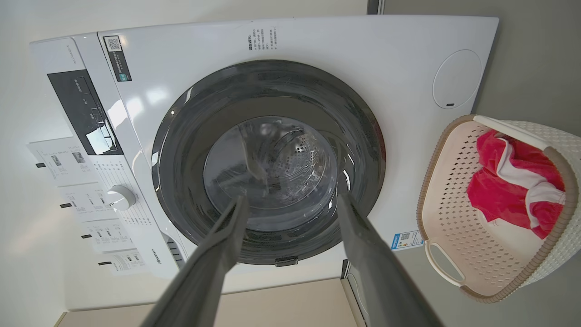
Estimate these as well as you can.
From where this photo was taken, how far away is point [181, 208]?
50.6 cm
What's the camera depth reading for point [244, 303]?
144.5 cm
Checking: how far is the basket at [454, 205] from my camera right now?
52.4 cm
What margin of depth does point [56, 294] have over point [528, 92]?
81.8 cm
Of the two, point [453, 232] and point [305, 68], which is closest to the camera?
Point [305, 68]
